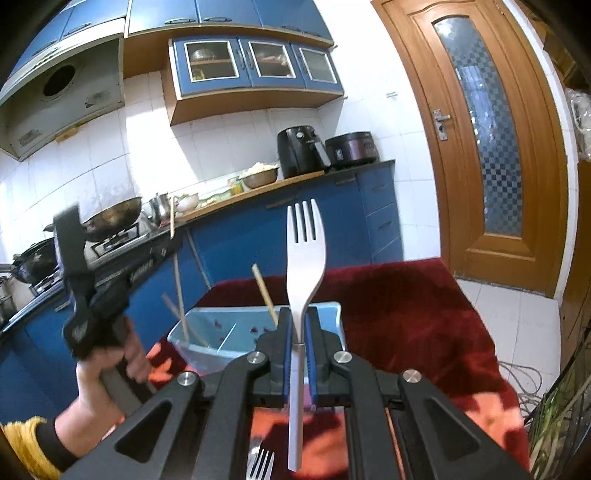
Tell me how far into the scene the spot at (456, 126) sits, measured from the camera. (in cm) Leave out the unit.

83.2

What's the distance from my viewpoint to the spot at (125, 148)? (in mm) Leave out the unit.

816

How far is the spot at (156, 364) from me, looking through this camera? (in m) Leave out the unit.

0.330

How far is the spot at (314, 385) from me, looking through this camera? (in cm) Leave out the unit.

7.1

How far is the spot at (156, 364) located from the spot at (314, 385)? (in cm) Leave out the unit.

40.6

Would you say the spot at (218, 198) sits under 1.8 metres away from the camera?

yes

